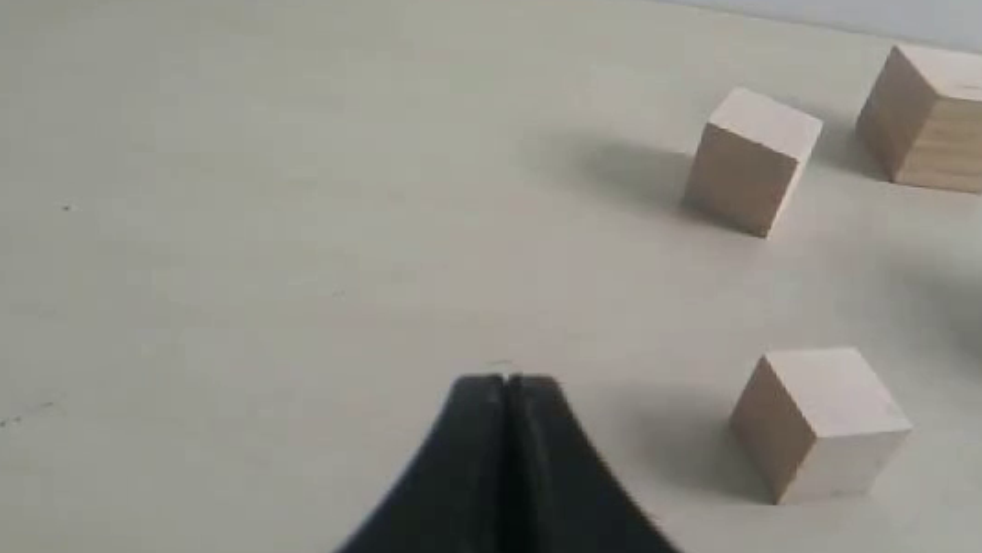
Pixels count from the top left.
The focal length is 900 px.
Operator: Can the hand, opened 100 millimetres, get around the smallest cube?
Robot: yes
